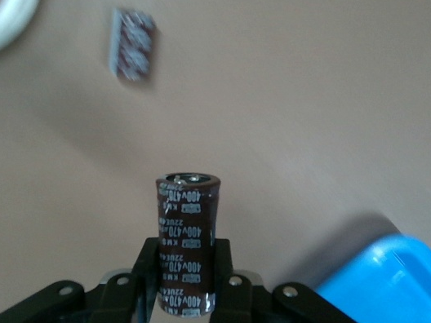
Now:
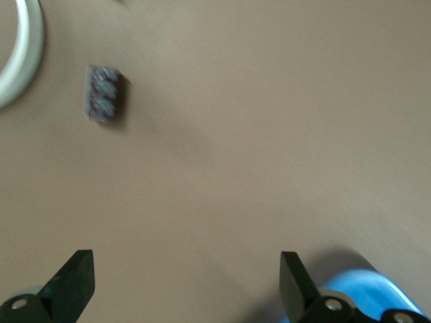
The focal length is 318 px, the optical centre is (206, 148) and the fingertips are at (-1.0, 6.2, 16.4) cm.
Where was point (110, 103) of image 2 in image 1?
[143, 56]
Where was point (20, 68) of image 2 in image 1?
[18, 6]
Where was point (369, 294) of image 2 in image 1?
[401, 257]
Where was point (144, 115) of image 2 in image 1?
[174, 70]
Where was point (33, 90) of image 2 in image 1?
[30, 36]
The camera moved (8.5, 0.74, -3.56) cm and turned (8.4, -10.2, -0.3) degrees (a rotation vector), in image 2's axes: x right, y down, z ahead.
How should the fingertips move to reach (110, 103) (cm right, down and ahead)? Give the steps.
Match in image 1: (143, 56)
Lens distortion: small
Corrected for the turn = (143, 56) rotated by (-8.4, 10.2, 0.3) degrees = (202, 106)
Shift in x = 202 - 110 = 92 px
Pixels from centre = 202 - 206 = -4 px
Depth = (focal length * move right - pixels from centre * move ahead) / shift = (318 * 8.5 - (-4) * (-3.56)) / 92 = (2703 - 14.24) / 92 = 2688.76 / 92 = 29.2 cm
Right of the camera = (x - centre x) * depth / focal length = (110 - 206) * 29.2 / 318 = -8.8 cm
Down from the camera = (y - centre y) * depth / focal length = (103 - 148) * 29.2 / 318 = -4.1 cm
From the fingertips = (right, down, depth) - fingertips = (-8.8, -4.1, 29.2) - (-1.0, 6.2, 16.4) = (-7.8, -10.3, 12.8) cm
Between the fingers? no
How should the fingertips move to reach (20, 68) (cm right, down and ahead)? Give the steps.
Match in image 1: (18, 6)
Lens distortion: small
Corrected for the turn = (18, 6) rotated by (-8.4, 10.2, 0.3) degrees = (95, 67)
Shift in x = 95 - 20 = 75 px
Pixels from centre = 95 - 206 = -111 px
Depth = (focal length * move right - pixels from centre * move ahead) / shift = (318 * 8.5 - (-111) * (-3.56)) / 75 = (2703 - 395.16) / 75 = 2307.84 / 75 = 30.8 cm
Right of the camera: about -18.3 cm
Down from the camera: about -7.9 cm
From the fingertips = (right, down, depth) - fingertips = (-18.3, -7.9, 30.8) - (-1.0, 6.2, 16.4) = (-17.3, -14.1, 14.4) cm
Between the fingers? no
